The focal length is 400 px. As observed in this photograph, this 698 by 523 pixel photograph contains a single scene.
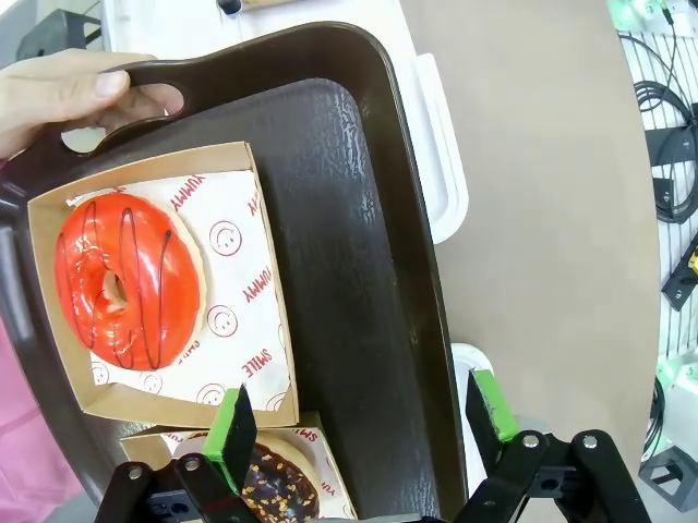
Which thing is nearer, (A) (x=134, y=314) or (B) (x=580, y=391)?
(A) (x=134, y=314)

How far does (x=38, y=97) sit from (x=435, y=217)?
1.081ft

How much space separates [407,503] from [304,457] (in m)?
0.088

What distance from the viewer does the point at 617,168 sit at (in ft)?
1.200

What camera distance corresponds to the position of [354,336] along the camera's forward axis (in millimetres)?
203

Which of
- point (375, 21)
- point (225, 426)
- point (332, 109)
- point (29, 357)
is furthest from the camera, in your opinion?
point (375, 21)

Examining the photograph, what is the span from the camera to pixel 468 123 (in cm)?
36.8

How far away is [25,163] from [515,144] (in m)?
0.420

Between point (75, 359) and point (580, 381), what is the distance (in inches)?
20.14

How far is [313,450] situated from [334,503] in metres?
0.041

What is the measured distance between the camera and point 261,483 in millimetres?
185

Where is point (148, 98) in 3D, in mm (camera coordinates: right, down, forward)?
(-107, -90, 180)

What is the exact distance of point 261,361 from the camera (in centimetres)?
19.5

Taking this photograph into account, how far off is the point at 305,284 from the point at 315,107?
0.089 metres

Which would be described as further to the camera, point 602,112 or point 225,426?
point 602,112

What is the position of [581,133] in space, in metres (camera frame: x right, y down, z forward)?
(0.255, -0.145, 0.361)

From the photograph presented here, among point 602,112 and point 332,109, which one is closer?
point 332,109

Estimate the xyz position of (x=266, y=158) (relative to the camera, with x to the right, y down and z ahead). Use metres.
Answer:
(-0.040, -0.053, 0.187)

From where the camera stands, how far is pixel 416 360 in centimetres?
20.4

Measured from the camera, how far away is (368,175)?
188mm

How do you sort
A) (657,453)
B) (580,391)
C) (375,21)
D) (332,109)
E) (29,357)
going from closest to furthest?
(332,109)
(29,357)
(375,21)
(580,391)
(657,453)

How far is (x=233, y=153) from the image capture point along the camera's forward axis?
0.546 ft

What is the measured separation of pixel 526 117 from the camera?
363 mm
